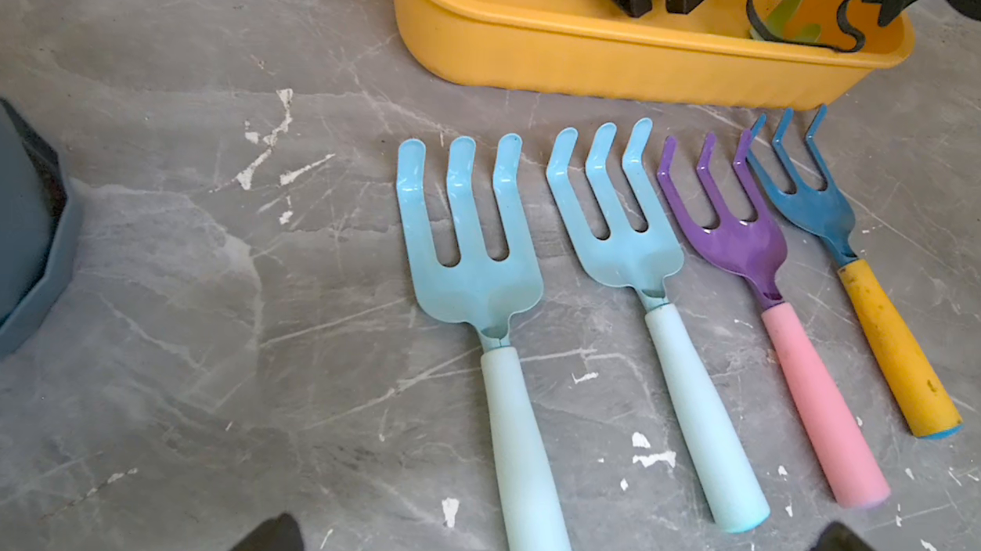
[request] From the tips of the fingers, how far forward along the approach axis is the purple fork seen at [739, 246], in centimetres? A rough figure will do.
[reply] 23 centimetres
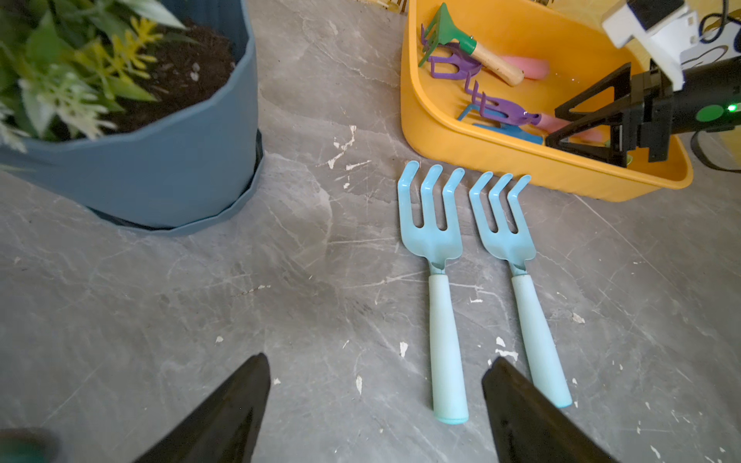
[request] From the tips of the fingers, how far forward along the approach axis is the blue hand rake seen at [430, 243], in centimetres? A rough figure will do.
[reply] 15 centimetres
